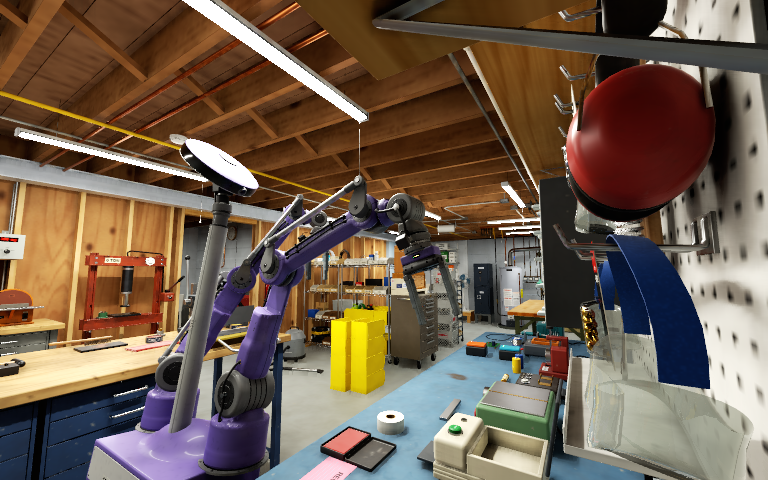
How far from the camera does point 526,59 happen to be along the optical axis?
0.57 m

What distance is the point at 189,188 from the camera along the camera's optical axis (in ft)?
12.21

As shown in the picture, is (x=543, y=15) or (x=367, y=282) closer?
(x=543, y=15)

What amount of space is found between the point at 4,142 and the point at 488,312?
8422 mm

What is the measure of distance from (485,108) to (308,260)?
162.3 centimetres

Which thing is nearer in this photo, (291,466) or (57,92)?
(291,466)

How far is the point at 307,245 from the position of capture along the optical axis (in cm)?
80.7

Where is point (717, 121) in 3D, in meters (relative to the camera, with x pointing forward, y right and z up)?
(0.196, 0.208, 0.074)

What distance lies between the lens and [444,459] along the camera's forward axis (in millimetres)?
620

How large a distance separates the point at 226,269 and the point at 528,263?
23.444ft

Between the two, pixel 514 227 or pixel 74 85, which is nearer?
pixel 74 85

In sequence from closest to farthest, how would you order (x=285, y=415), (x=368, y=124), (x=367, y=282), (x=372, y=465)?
(x=372, y=465)
(x=368, y=124)
(x=285, y=415)
(x=367, y=282)

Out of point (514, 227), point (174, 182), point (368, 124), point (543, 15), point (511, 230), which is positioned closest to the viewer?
point (543, 15)

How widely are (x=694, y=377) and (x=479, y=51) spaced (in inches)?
21.92

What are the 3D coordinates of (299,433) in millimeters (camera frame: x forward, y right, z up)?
(2575, -693, -1588)

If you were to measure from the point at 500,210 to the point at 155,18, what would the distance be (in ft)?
15.19

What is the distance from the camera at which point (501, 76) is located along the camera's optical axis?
61.9 cm

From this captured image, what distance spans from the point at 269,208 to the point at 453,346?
3872 millimetres

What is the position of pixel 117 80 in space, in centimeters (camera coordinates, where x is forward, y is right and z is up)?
(182.3, -154.8, 92.7)

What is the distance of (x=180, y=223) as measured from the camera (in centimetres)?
390.2

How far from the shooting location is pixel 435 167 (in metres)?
2.97

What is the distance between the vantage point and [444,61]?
5.382 feet

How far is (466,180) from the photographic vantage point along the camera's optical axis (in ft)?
11.97
